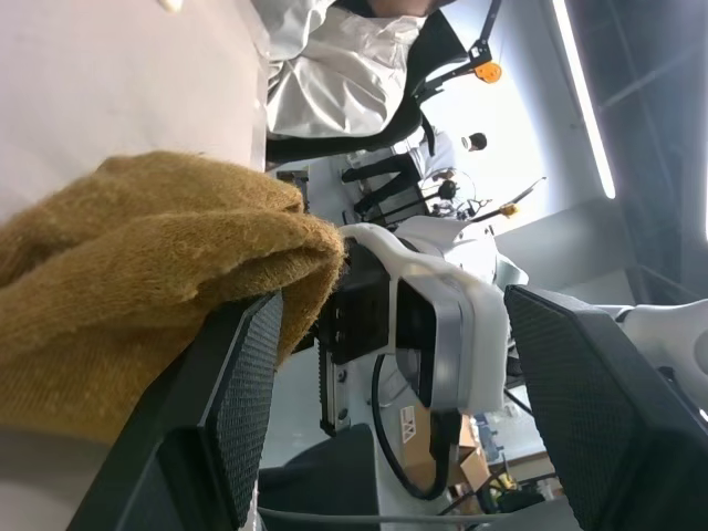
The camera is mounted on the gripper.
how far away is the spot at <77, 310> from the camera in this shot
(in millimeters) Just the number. 78
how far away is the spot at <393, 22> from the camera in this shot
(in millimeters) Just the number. 857
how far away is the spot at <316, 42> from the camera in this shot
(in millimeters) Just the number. 842
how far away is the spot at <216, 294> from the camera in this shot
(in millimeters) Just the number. 82
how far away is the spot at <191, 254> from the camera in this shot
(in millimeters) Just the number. 77
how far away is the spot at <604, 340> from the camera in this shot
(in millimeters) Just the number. 71
